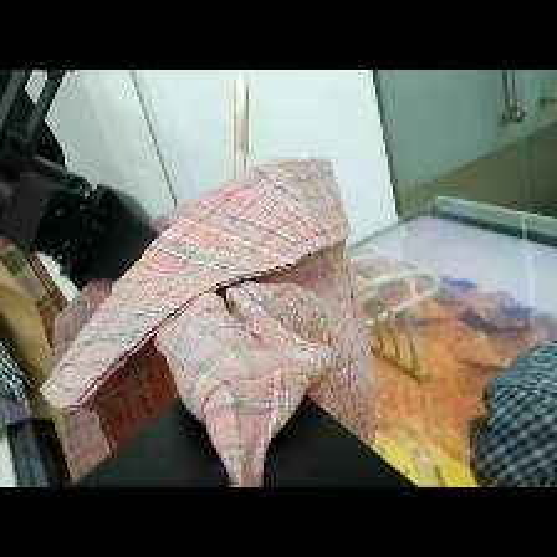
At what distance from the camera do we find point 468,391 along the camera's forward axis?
0.780 m

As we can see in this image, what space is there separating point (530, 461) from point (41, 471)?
0.706 m

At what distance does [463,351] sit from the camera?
86.4 cm

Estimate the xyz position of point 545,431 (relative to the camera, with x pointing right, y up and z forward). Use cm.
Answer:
(28.0, -11.3, 52.7)

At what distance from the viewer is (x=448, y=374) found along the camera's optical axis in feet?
2.706

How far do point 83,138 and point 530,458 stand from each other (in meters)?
0.885

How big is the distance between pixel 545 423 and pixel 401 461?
205 millimetres

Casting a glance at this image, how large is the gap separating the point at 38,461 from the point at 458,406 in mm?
655

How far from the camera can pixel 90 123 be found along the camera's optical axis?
103.9 cm

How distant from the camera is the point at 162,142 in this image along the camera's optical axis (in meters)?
1.087

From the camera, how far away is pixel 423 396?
0.795 m

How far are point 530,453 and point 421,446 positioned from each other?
0.633 feet

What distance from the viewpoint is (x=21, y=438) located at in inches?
39.74

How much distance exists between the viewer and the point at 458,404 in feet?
2.497

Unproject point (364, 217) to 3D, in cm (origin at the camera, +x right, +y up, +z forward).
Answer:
(28.8, 21.6, 134.2)

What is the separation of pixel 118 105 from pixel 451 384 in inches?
29.32

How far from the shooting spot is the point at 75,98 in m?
1.017

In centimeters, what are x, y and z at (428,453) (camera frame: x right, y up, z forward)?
(22.9, -17.7, 69.8)
